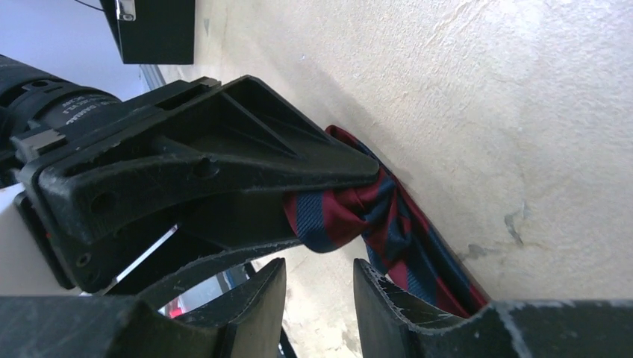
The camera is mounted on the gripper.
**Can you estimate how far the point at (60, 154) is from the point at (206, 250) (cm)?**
Around 7.1 cm

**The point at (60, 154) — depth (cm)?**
Around 9.6 cm

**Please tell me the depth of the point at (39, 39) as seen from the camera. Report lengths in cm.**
Around 58.0 cm

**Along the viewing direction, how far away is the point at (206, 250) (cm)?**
Around 14.9 cm

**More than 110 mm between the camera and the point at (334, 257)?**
Yes

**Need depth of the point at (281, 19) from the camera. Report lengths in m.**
Around 0.219 m

